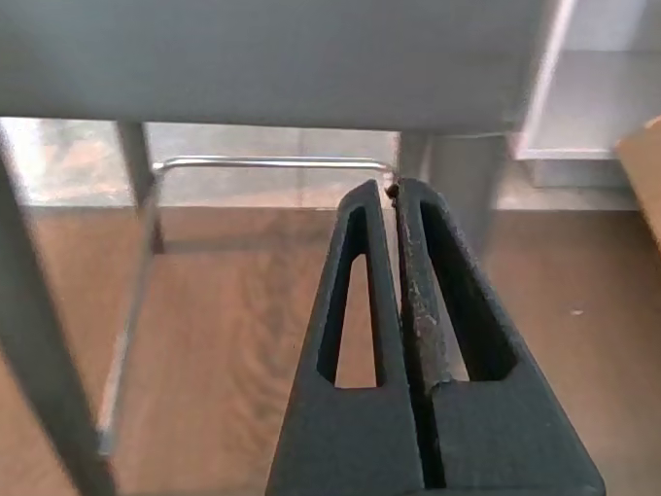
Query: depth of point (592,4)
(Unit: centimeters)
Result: About 121.8 cm.
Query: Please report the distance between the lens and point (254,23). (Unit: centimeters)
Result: About 31.0 cm.
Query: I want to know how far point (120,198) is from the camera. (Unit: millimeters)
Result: About 1121 mm.
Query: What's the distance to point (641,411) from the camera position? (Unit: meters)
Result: About 0.855 m.
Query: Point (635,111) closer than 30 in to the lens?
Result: No.
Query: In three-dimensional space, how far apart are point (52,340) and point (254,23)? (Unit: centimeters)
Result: About 36.1 cm.
